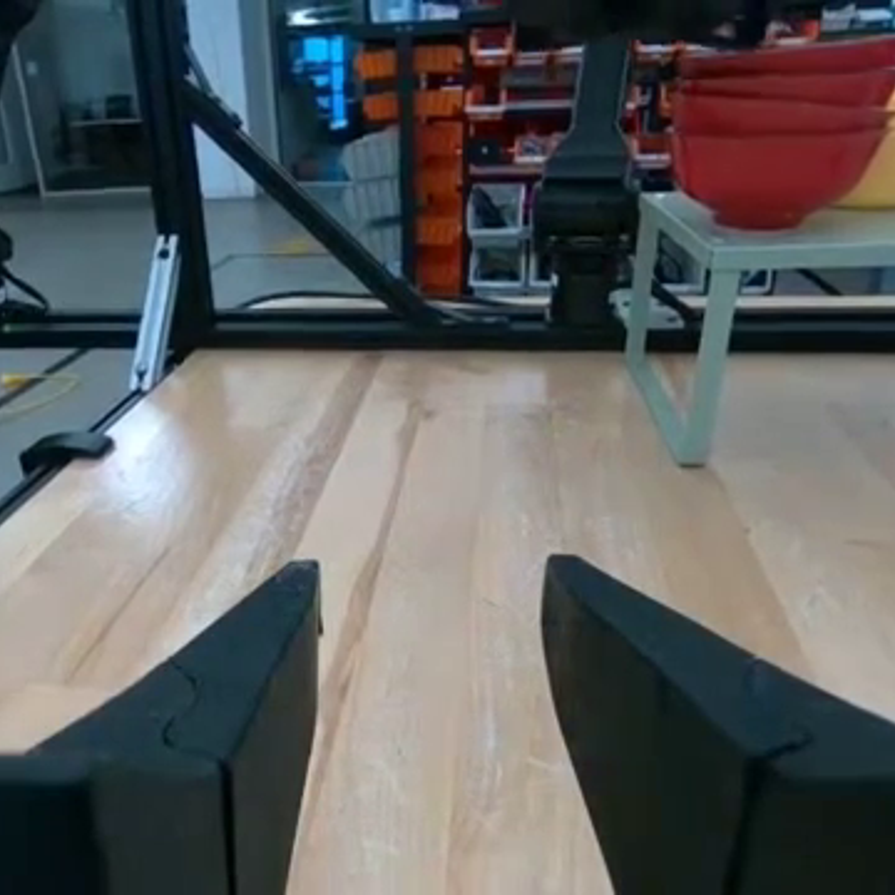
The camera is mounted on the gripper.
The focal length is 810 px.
In its own frame, the gripper should go toward the red bowl near (766, 177) by 22.4 cm to the right and 4.3 cm up.
Only counting the approach direction, the red bowl near (766, 177) is forward of the fingertip plane by 37.6 cm.
